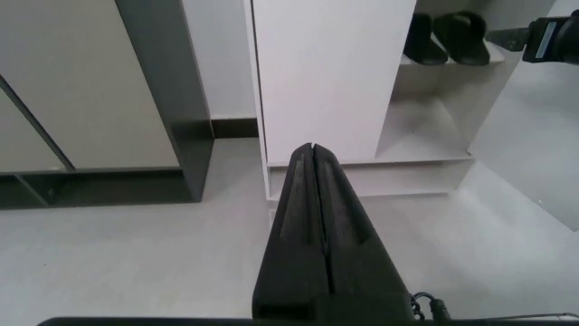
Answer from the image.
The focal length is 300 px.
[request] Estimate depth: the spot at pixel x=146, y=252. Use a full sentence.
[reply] The range from the camera to the spot at pixel x=146, y=252 is 26.7 inches.
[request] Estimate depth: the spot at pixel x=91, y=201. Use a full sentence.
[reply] The range from the camera to the spot at pixel x=91, y=201 is 29.8 inches.
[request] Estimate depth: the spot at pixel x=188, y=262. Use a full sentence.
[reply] The range from the camera to the spot at pixel x=188, y=262 is 25.9 inches.
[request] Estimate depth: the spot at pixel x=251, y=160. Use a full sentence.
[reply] The range from the camera to the spot at pixel x=251, y=160 is 34.4 inches.
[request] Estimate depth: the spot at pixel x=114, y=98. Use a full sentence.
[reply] The range from the camera to the spot at pixel x=114, y=98 is 21.0 inches.
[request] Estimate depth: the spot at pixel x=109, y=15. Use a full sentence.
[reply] The range from the camera to the spot at pixel x=109, y=15 is 17.2 inches.
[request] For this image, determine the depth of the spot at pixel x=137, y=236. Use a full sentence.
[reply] The photo places the spot at pixel x=137, y=236 at a depth of 27.8 inches.
